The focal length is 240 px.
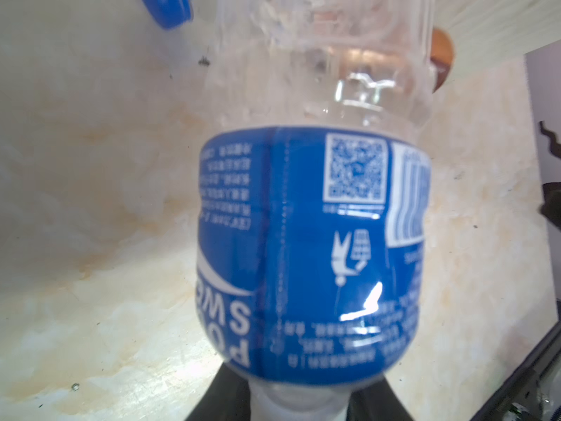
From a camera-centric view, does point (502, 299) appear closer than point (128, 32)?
No

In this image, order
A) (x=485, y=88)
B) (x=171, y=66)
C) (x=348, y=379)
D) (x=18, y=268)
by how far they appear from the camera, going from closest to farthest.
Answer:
(x=348, y=379) < (x=18, y=268) < (x=171, y=66) < (x=485, y=88)

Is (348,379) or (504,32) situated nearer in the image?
(348,379)

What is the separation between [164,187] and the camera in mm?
164

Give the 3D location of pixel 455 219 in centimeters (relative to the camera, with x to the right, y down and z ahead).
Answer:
(23.0, 1.1, 29.4)

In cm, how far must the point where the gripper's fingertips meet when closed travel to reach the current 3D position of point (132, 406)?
13.2

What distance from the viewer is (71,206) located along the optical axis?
0.14 metres

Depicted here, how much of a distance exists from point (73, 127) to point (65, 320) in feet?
0.34

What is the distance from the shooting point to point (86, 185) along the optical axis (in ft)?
0.48

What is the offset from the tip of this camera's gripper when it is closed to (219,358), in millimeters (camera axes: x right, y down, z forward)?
(-49, 52, 81)

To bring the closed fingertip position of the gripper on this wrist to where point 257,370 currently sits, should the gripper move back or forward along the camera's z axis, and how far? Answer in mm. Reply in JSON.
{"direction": "back", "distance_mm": 45}

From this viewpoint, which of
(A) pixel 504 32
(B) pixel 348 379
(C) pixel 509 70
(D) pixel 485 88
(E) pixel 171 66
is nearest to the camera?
(B) pixel 348 379

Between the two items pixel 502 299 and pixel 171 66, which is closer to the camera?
pixel 171 66

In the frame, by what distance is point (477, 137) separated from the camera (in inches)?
12.58

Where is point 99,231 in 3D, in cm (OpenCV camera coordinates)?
(-10.8, 1.1, 15.0)

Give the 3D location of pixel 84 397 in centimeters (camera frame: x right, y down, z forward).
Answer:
(-11.2, 10.0, 14.8)

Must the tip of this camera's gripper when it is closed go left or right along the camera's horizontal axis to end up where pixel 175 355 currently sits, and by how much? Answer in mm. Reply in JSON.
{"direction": "left", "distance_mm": 75}

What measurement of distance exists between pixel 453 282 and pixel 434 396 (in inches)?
4.95

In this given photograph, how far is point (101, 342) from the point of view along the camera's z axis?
151 millimetres

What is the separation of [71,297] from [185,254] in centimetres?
6.2

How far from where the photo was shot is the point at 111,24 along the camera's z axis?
0.15 metres

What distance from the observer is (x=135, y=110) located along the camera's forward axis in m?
0.16

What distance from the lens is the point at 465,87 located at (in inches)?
12.25

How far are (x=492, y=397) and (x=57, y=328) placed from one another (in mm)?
490

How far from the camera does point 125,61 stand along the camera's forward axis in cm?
15.5

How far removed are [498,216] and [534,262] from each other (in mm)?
142

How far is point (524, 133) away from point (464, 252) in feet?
0.90
